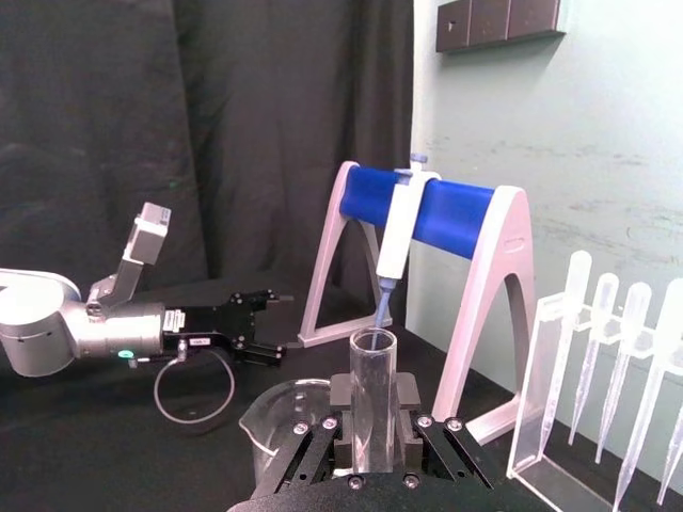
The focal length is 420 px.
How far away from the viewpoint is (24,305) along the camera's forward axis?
1.297 ft

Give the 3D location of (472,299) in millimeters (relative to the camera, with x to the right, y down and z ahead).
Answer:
(121, 39, 386)

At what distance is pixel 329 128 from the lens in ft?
3.046

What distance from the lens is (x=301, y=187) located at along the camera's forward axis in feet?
3.116

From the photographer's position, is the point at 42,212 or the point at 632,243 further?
the point at 42,212

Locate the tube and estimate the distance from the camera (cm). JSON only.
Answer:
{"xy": [372, 357], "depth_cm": 13.8}

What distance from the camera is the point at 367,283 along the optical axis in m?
1.082

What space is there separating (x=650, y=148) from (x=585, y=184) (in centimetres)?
10.5

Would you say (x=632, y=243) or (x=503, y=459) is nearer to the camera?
(x=503, y=459)

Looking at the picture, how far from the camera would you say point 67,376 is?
56.4 cm

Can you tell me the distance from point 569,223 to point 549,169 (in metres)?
0.105

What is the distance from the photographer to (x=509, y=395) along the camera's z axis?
21.44 inches

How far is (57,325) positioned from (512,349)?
819mm

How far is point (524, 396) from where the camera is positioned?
0.384m

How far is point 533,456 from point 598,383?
0.418 metres

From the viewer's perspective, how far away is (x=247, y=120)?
2.805 feet

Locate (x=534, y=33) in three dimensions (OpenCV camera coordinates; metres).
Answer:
(0.325, -0.376, 0.700)

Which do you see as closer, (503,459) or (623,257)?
(503,459)
